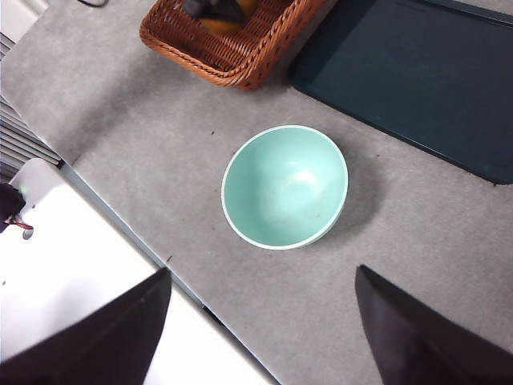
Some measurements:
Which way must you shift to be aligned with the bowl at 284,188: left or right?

right

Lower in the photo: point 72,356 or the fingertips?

point 72,356

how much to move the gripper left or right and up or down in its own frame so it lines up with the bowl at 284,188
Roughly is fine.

2 centimeters to the right, then 6 centimeters down

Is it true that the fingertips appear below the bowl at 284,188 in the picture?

yes

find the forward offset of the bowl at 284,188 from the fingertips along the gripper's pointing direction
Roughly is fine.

around 25 centimeters

